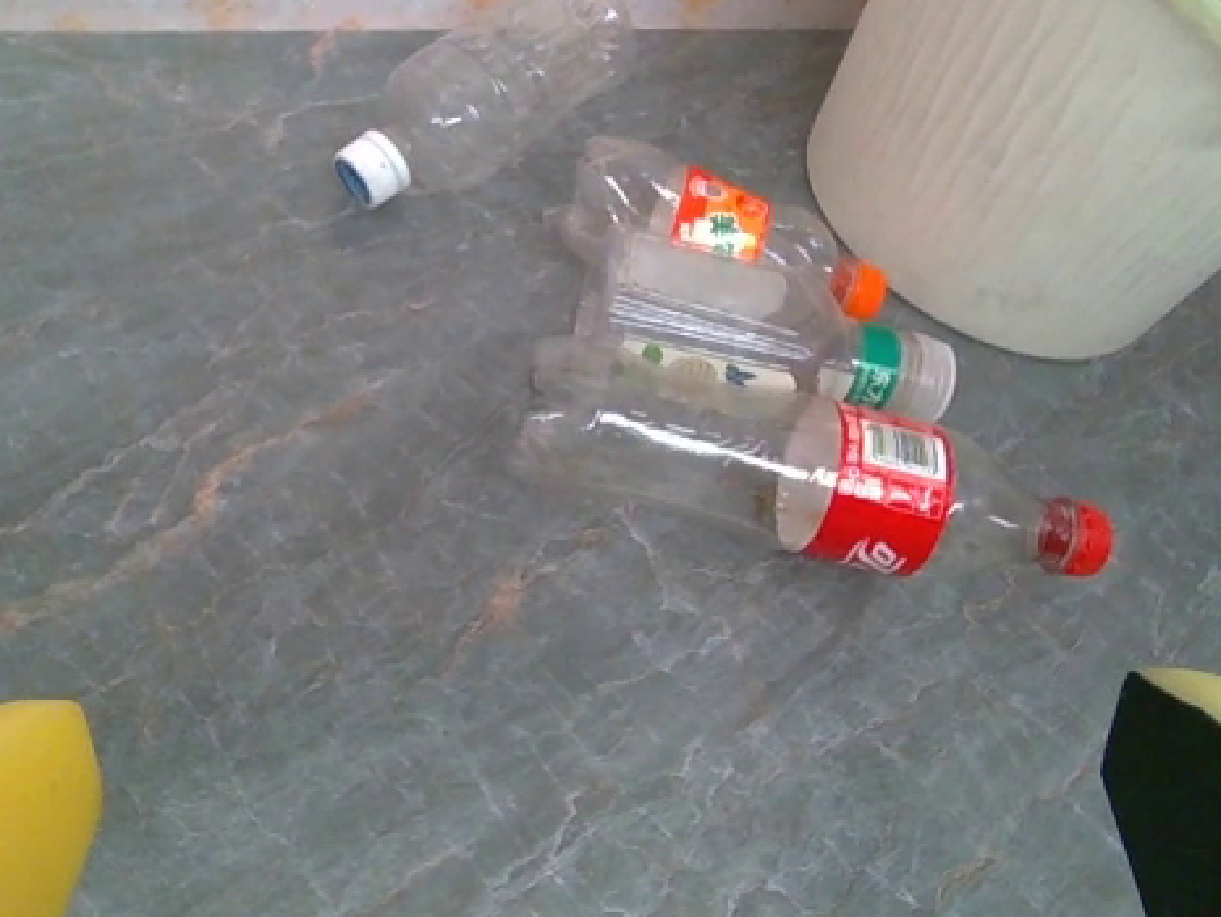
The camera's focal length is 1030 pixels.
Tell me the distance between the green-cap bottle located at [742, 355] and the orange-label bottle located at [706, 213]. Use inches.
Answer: ~3.0 inches
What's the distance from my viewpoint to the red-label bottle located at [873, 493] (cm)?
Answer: ~37.5 centimeters
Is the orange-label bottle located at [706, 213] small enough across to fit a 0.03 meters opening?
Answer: no
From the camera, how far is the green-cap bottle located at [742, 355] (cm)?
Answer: ~41.5 centimeters
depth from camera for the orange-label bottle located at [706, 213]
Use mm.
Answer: ~456 millimeters
